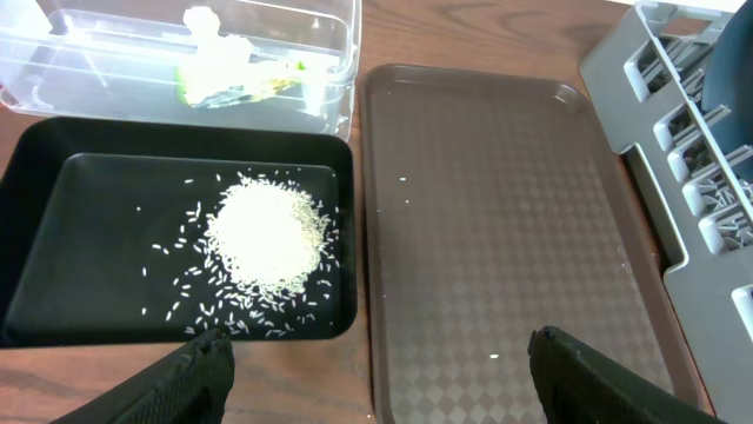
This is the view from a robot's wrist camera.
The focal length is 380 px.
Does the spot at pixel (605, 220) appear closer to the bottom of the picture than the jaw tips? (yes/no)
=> No
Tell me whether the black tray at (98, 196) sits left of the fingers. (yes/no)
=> Yes
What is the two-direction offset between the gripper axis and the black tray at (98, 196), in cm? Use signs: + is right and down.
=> (-24.6, 6.1)
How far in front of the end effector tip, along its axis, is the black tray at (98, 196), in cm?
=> 23.3
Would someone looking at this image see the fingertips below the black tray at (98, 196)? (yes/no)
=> Yes
